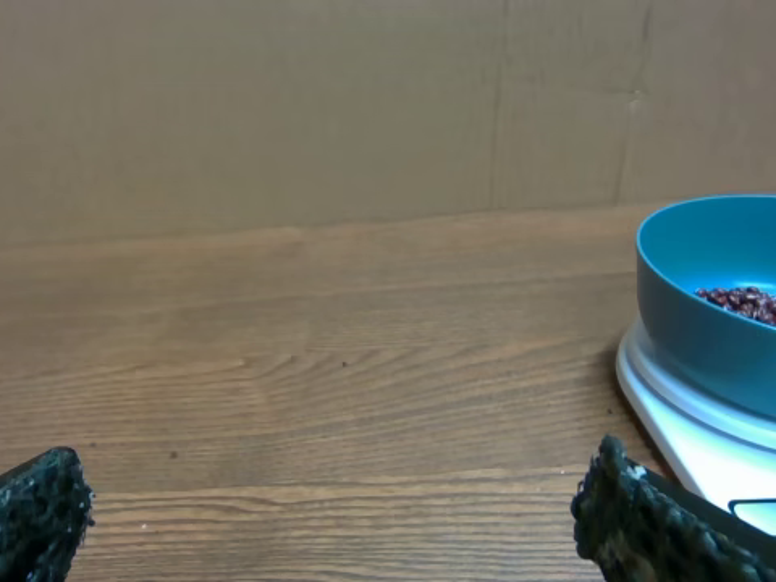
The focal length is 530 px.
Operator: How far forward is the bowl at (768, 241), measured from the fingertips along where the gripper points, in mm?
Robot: Approximately 250 millimeters
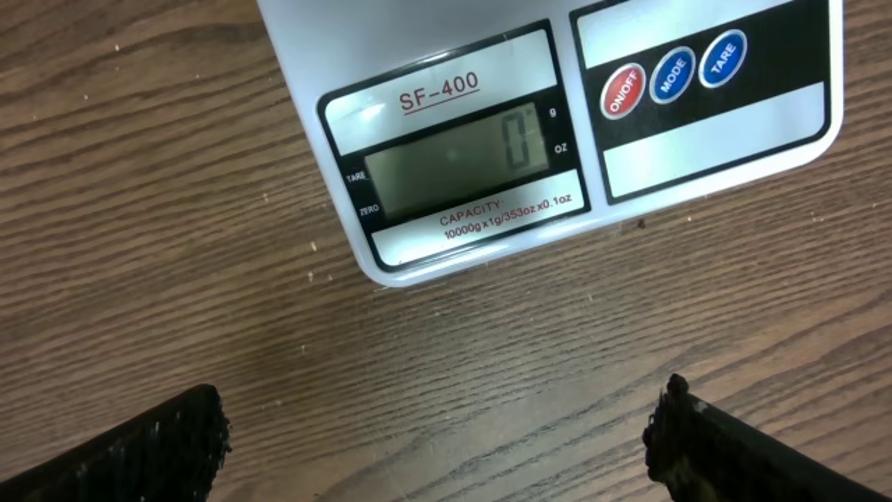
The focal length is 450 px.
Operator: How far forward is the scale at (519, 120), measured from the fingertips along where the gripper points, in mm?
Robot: Approximately 62 millimeters
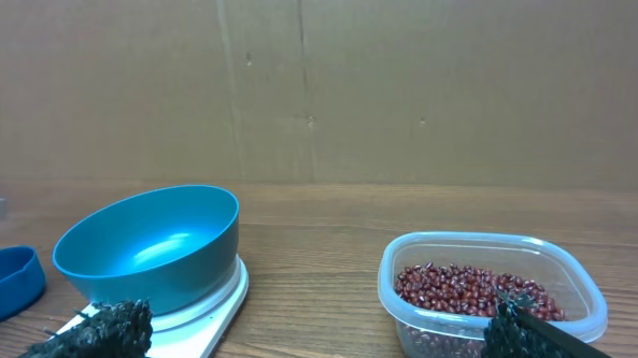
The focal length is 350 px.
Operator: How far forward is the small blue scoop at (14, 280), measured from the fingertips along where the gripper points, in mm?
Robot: Approximately 222 millimeters
